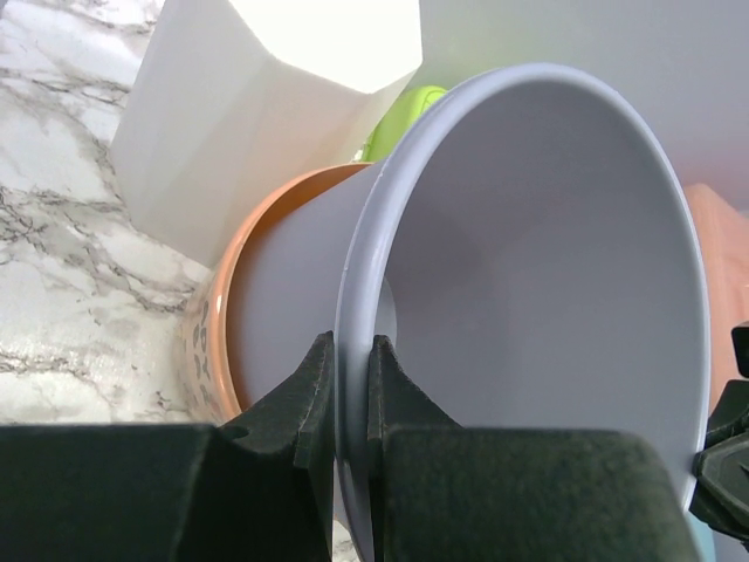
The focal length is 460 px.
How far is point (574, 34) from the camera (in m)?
0.58
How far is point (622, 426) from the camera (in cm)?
27.0
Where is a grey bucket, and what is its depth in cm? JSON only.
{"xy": [523, 225], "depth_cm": 28.2}
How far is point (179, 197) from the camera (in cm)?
40.0
